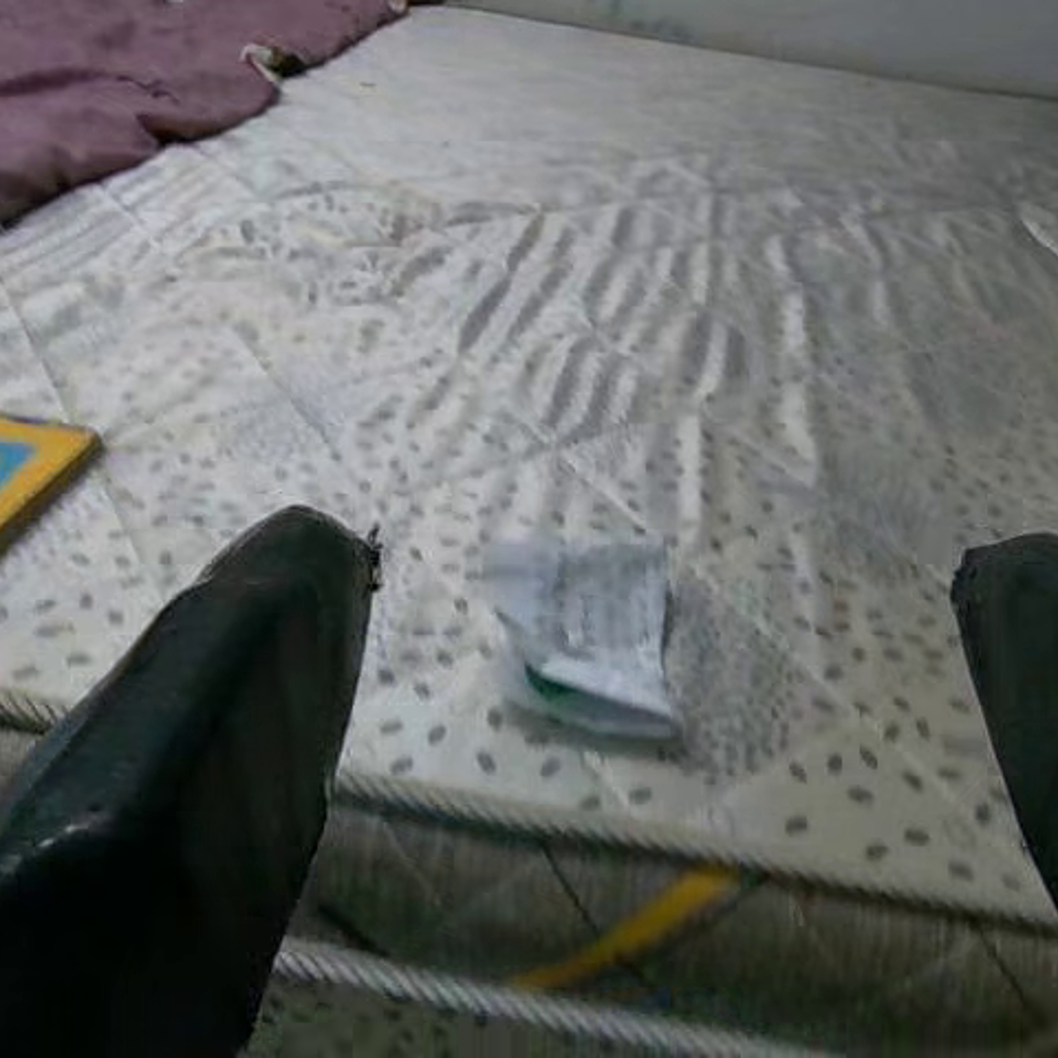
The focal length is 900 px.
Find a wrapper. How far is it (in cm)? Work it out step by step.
Pixel: (589, 631)
Endpoints: (573, 540), (586, 729)
Size in the image = sqrt((586 - 573)^2 + (729 - 540)^2) = 189 px
True size: about 7.4 cm
Depth = focal length * true size / size in the image = 900 * 7.4 / 189 = 35.2 cm
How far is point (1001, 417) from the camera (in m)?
0.545
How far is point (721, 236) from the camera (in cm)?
72.6
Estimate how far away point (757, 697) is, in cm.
34.3
